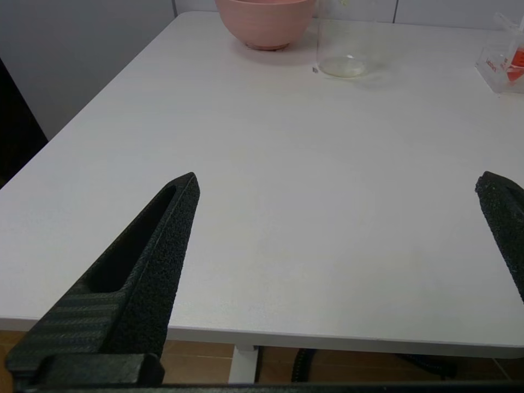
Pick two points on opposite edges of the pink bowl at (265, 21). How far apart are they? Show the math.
Real span ≈ 11.8 cm
Opposite edges: (224, 25), (309, 25)
Span in pixels = 309 − 224 = 85 px
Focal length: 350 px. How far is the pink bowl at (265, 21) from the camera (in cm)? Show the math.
Depth = focal length × real span ÷ span in pixels = 350 × 11.8 ÷ 85 = 48.6 cm
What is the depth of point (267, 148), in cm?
34.6
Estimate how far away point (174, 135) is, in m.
0.356
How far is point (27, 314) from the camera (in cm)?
21.9
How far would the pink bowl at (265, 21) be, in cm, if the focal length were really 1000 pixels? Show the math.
Depth = focal length × real span ÷ span in pixels = 1000 × 11.8 ÷ 85 = 138.8 cm
